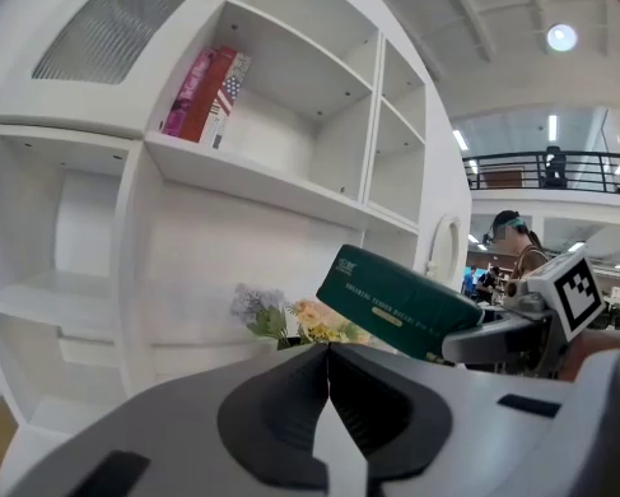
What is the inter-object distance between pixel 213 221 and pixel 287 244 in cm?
22.6

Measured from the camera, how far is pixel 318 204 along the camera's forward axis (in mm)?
446

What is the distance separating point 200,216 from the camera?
0.47 meters

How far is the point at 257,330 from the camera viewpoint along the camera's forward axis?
18.33 inches

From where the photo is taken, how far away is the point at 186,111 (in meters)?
0.27

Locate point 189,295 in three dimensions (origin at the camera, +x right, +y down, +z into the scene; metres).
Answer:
(-0.320, 0.119, 0.460)

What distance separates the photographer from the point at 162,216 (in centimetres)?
41.2

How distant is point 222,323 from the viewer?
20.09 inches

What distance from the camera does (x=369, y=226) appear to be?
61.4 centimetres

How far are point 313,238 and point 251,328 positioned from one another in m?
0.34

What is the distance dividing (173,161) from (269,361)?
1.129 feet

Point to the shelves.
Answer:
[260, 181]

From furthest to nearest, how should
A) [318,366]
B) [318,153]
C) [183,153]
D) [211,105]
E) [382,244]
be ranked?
1. [382,244]
2. [318,153]
3. [211,105]
4. [183,153]
5. [318,366]

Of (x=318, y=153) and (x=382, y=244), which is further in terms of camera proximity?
(x=382, y=244)

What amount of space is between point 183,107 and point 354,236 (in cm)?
66.3

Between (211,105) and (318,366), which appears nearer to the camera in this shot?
(318,366)

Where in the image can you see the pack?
(401, 303)

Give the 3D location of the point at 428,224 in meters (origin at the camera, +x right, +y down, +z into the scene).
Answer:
(0.777, -0.162, 1.126)

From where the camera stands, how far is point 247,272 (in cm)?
54.3
